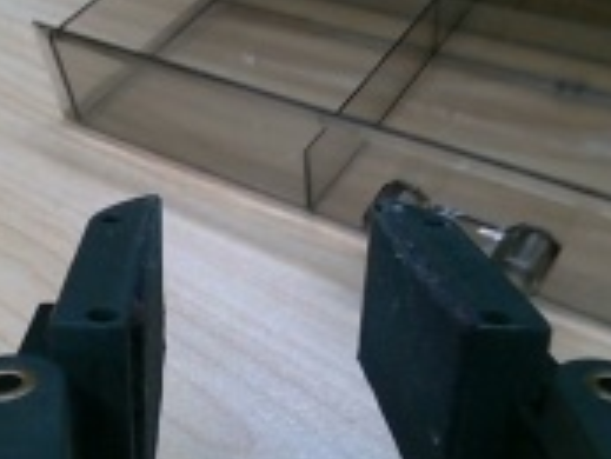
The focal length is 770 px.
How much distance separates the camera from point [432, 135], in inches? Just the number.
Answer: 7.6
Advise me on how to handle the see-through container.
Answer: Grip one of its thin walls gently and avoid squeezing hard, so it doesn't crack or get scratched.
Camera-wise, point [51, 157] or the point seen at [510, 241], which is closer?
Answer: point seen at [510, 241]
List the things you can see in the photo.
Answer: Gripper jaws, a clear divided box, a shiny metallic object, a wooden surface
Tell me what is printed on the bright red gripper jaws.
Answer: The jaws are dark, not red, and no print is visible
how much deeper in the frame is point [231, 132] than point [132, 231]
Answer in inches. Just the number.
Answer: 3.3
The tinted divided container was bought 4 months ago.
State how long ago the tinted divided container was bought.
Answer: 4 months ago
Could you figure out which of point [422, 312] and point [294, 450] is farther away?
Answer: point [294, 450]
